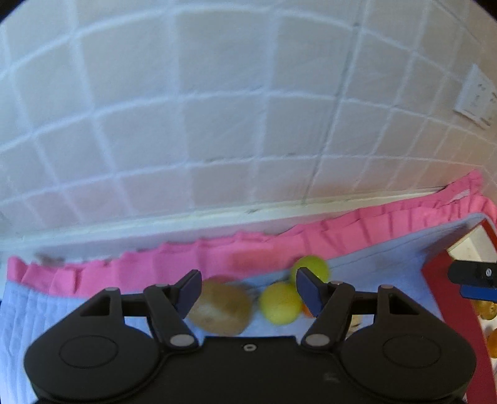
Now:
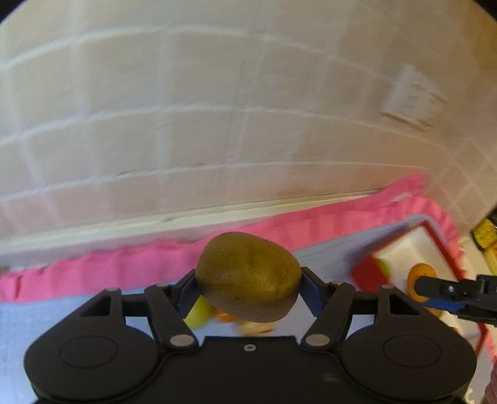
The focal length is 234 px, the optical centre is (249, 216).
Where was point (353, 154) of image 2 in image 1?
[427, 150]
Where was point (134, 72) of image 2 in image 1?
[235, 52]
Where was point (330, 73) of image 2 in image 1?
[413, 70]
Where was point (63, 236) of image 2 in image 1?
[134, 226]
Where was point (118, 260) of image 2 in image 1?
[199, 252]
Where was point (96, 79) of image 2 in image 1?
[192, 56]
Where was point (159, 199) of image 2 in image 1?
[246, 188]
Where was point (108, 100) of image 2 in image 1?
[205, 79]
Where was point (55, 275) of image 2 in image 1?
[125, 267]
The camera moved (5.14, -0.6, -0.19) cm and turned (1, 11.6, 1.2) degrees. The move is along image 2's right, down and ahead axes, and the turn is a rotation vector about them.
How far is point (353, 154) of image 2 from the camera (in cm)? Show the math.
In image 1: (427, 150)
Lens distortion: too large to triangulate
Depth by eye ≈ 32.7 cm
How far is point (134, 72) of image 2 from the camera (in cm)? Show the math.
In image 1: (235, 52)
Lens distortion: too large to triangulate
Depth by eye ≈ 14.8 cm
